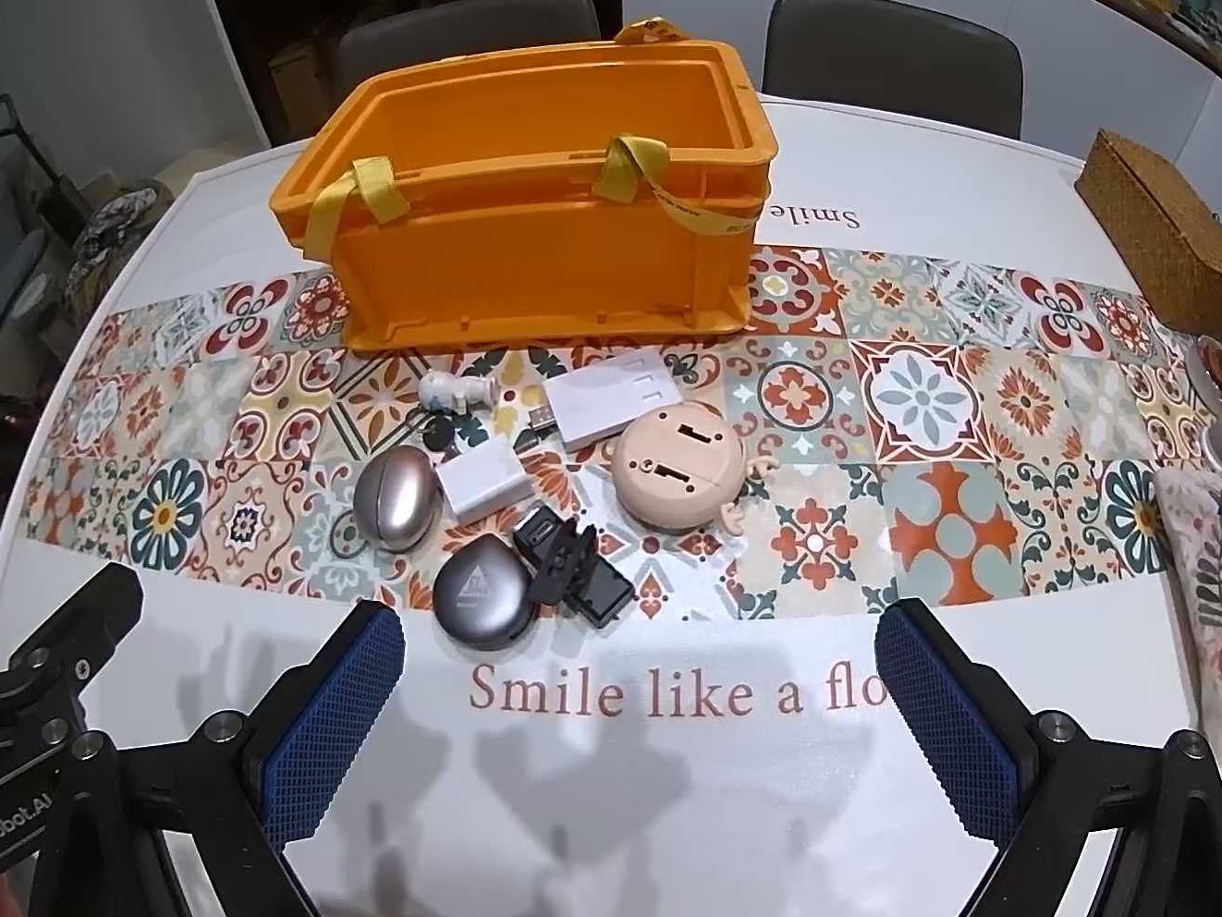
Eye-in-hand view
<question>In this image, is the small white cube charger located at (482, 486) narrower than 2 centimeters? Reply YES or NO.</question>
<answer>NO.</answer>
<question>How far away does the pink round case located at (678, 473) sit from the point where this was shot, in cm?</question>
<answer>It's 29.2 centimeters away.</answer>
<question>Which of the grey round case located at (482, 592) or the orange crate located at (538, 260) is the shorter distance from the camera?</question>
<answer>The grey round case is nearer.</answer>
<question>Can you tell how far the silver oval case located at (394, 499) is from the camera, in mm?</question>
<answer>It's 296 millimeters away.</answer>
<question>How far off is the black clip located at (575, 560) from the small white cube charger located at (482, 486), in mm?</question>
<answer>73 millimeters</answer>
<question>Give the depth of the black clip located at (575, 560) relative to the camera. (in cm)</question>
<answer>27.0 centimeters.</answer>
